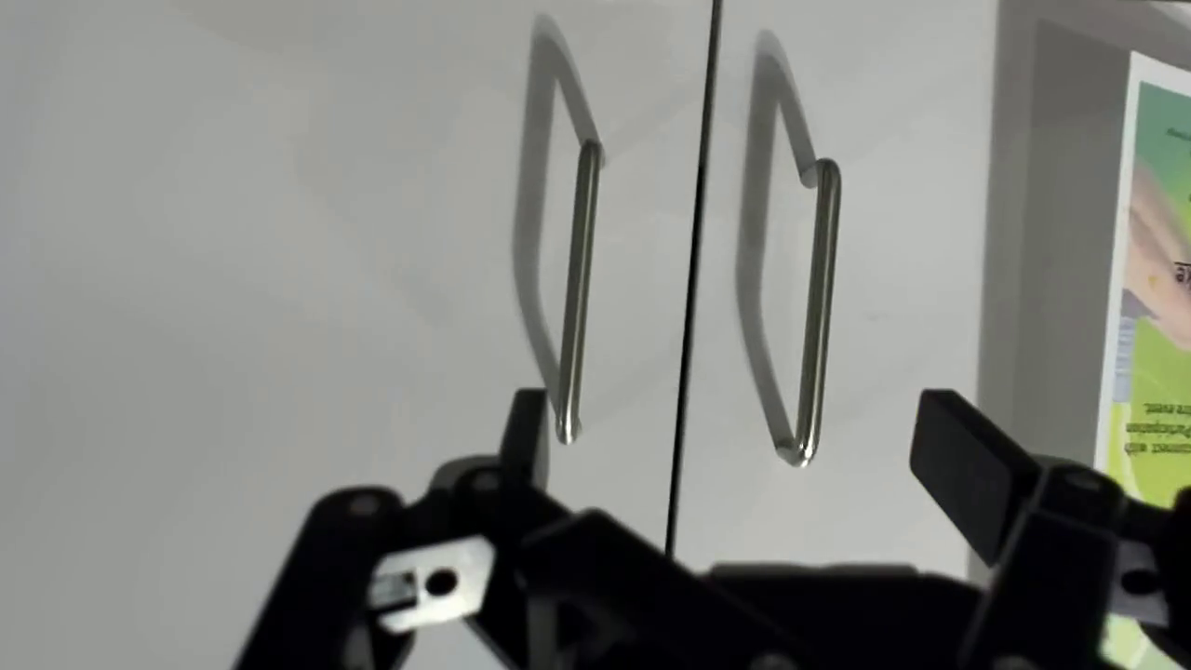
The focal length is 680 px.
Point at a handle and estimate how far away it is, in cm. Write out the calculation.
Position in the image: (796, 448)
Endpoints: (794, 465), (826, 159)
Apparent size = √((826 − 794)² + (465 − 159)²) = 308 px
Actual size ≈ 10.8 cm
Depth = focal length × actual size ÷ apparent size = 680 × 10.8 ÷ 308 = 23.8 cm
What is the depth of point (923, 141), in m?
0.257
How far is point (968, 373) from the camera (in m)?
0.255
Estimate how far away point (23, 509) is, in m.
0.254
